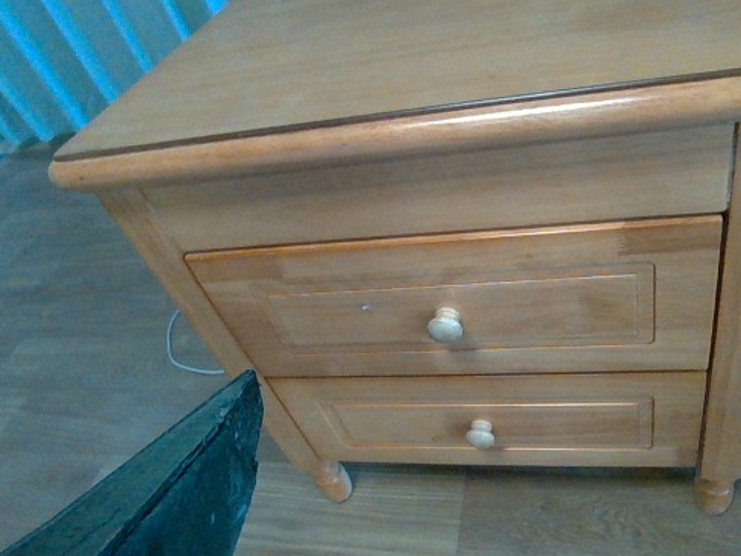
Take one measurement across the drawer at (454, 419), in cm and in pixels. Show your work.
Actual span ≈ 36.8 cm
Opposite edges: (294, 419), (700, 419)
Apparent span = 700 - 294 = 406 px
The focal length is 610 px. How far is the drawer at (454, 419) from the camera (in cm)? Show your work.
Depth = focal length · actual span / apparent span = 610 · 36.8 / 406 = 55.3 cm
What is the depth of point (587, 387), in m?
0.484
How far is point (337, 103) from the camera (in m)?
0.364
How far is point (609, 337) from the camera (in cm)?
43.8
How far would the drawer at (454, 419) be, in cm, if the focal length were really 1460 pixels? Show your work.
Depth = focal length · actual span / apparent span = 1460 · 36.8 / 406 = 132.3 cm
